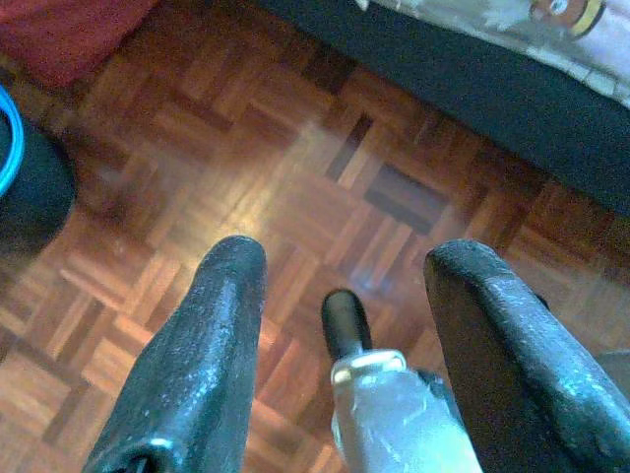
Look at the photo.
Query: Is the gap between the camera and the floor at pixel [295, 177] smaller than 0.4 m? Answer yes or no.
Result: no
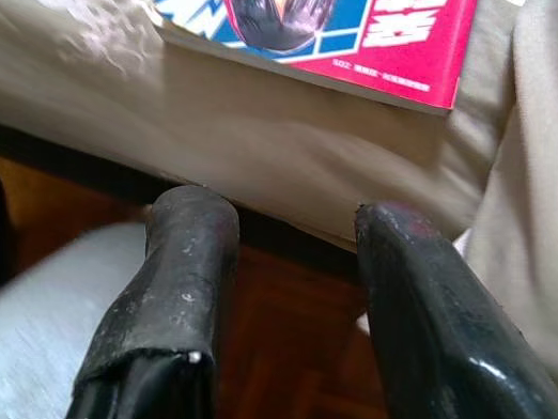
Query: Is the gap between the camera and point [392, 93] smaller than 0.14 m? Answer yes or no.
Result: no
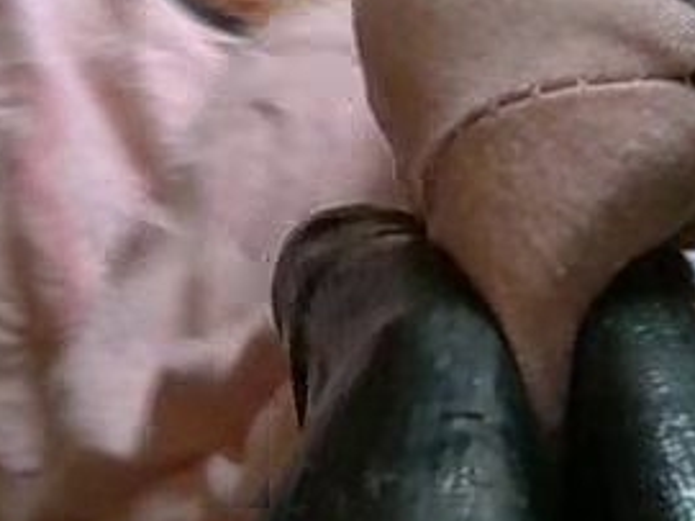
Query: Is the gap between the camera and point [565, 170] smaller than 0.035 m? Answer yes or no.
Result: no
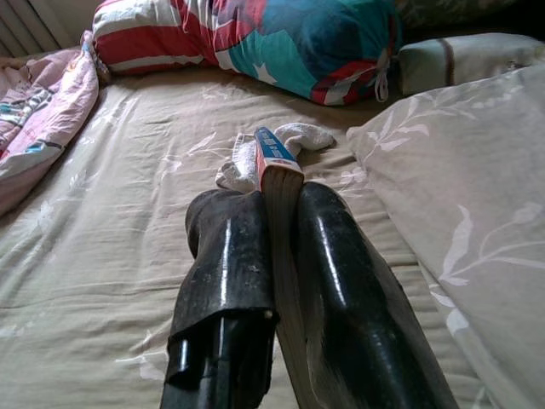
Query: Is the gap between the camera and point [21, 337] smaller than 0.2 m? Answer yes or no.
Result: no
